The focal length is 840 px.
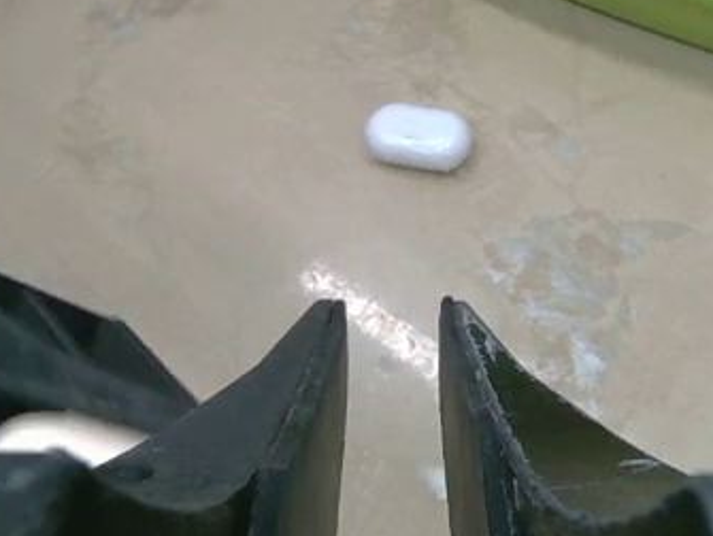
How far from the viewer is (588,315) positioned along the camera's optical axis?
0.464 metres

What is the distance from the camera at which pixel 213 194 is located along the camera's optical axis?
1.809 ft

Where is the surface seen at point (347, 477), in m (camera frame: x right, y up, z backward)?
(-0.004, -0.113, -0.461)

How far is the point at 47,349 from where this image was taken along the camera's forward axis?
160mm

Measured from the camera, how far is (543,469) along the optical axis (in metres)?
0.075

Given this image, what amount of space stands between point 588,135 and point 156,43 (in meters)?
0.321

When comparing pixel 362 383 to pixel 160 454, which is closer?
pixel 160 454

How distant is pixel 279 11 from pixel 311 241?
0.621 ft

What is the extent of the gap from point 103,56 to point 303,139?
18.3cm

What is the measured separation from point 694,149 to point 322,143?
0.233 meters

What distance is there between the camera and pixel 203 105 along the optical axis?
0.584 meters

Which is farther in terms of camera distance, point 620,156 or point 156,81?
point 156,81

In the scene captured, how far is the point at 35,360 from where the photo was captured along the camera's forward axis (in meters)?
0.158

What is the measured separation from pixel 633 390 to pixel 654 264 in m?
0.074

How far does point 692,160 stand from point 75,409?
42.4 centimetres

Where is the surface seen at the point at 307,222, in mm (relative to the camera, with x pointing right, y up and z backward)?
(-30, 29, -528)

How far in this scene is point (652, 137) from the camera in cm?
49.7

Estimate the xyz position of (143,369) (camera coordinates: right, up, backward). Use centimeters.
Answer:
(-4.9, -2.3, -19.6)

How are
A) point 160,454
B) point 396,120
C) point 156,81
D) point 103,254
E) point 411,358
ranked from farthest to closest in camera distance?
point 156,81 > point 103,254 > point 396,120 > point 411,358 > point 160,454

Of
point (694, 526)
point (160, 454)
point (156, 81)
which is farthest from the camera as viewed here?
point (156, 81)

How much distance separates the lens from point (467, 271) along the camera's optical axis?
49.1 centimetres

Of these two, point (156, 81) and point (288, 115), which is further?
point (156, 81)

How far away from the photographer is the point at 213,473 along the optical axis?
76 mm
